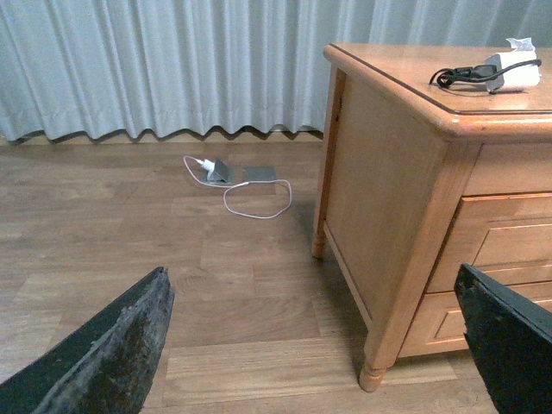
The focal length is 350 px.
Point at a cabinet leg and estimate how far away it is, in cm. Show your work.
Pixel: (371, 377)
Edge pixels: (361, 374), (381, 382)
Apparent size = sqrt((381 - 361)**2 + (382 - 374)**2) = 22 px
Real size ~ 3.6 cm
Depth = focal length * real size / apparent size = 350 * 3.6 / 22 = 57.3 cm
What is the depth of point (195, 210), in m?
1.148
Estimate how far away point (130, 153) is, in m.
1.520
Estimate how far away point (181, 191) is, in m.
1.253
